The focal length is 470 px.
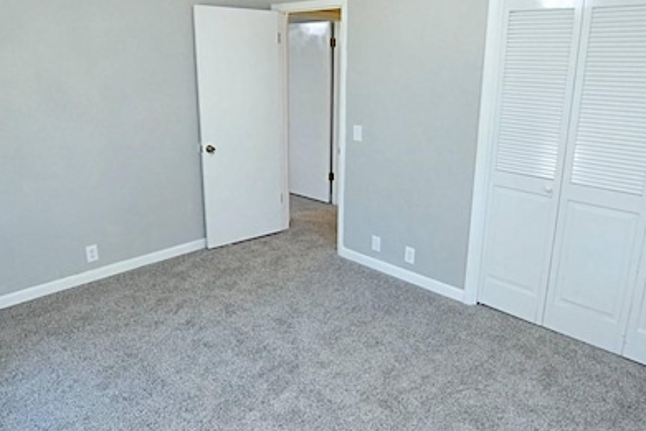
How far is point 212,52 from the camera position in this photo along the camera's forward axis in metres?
3.63

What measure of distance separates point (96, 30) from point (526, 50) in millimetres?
2733

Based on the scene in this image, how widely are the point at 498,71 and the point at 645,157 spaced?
2.95 ft

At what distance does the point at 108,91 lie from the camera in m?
3.24

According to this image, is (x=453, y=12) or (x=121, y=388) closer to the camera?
(x=121, y=388)

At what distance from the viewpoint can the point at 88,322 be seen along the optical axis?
9.72 feet

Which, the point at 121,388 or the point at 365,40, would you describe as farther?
the point at 365,40

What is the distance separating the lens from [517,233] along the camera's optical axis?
292 cm

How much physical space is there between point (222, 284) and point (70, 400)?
1.29 meters

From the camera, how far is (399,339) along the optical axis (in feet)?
9.29

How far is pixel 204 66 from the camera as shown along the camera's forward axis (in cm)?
362

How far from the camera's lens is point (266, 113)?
4.05 m

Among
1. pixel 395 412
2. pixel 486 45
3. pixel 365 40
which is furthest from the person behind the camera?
pixel 365 40

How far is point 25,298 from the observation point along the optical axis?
319 cm

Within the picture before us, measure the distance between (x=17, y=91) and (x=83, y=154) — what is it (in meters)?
0.56

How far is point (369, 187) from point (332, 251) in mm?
738

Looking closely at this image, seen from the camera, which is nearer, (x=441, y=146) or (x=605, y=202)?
(x=605, y=202)

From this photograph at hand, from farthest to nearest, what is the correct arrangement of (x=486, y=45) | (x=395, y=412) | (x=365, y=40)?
(x=365, y=40) > (x=486, y=45) > (x=395, y=412)

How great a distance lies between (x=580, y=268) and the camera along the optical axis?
8.91 ft

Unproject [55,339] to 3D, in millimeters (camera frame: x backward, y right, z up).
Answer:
(-2791, -1536, -701)

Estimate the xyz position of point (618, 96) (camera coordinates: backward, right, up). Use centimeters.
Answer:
(-236, 151, 61)

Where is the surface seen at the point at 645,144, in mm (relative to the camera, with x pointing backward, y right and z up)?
(-2344, 1621, 362)

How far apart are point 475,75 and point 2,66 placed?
2.83 metres
